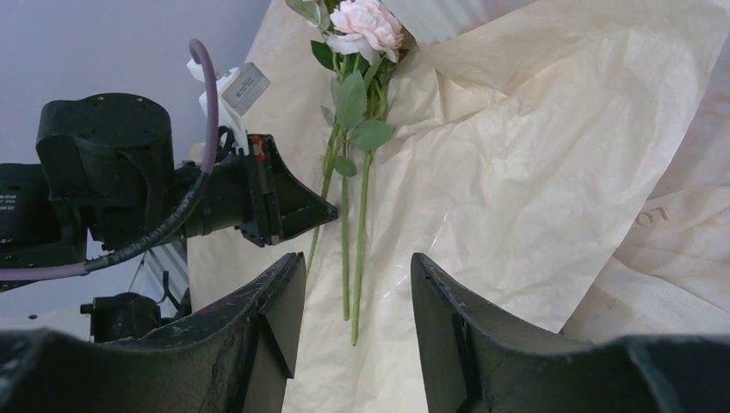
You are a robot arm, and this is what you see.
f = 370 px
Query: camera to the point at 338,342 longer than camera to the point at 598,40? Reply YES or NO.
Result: YES.
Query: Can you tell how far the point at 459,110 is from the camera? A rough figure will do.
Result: 34 cm.
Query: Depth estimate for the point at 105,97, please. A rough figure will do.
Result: 25 cm.
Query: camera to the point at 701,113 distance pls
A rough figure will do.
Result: 23 cm.
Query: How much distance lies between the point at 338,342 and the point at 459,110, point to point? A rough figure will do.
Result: 25 cm.
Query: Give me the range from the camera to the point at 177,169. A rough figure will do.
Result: 29 cm.
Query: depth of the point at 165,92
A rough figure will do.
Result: 64 cm.
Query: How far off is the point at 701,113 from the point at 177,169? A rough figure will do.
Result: 36 cm.
